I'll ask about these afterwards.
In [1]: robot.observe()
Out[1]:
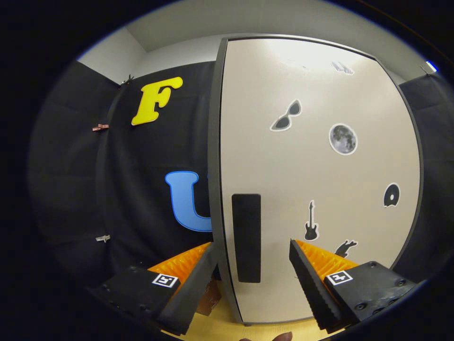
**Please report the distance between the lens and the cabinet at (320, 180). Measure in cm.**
16.3cm.

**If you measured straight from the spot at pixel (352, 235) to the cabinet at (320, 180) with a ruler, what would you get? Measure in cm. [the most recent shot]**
11.3cm.

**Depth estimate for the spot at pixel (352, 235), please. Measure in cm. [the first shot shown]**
14.7cm.

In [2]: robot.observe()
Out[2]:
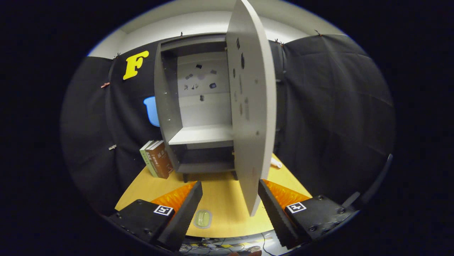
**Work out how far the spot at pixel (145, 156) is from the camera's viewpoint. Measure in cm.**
29.5cm.

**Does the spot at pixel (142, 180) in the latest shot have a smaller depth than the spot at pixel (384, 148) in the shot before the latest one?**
No.

